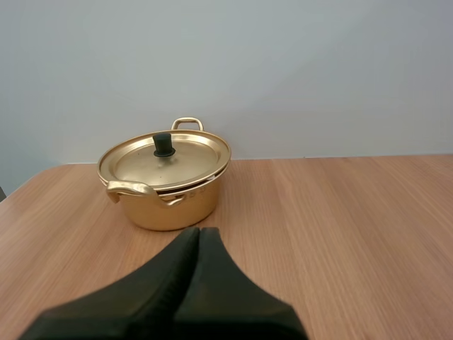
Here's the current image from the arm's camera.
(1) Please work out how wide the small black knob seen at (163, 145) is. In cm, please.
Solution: 2 cm
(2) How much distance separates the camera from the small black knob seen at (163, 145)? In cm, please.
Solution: 35 cm
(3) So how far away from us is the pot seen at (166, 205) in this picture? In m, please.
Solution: 0.30 m
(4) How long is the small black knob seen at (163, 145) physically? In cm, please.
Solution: 3 cm
